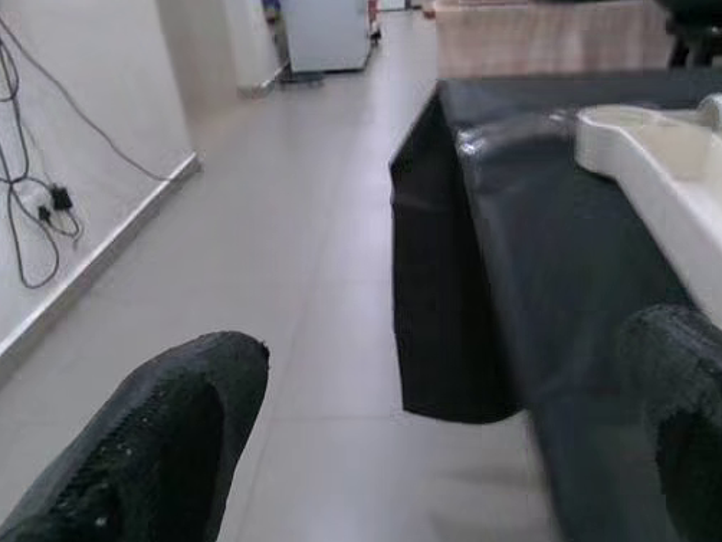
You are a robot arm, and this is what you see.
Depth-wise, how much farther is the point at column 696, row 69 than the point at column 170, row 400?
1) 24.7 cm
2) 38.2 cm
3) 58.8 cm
3
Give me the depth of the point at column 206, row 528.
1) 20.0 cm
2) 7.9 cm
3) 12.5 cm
2
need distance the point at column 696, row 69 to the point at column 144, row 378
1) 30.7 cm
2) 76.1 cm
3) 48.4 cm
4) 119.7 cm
2
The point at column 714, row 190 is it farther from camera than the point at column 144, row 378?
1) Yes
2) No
1
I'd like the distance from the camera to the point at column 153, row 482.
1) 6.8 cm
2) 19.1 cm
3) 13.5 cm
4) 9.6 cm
1
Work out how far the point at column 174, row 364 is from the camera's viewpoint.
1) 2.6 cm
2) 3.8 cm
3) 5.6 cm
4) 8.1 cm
4
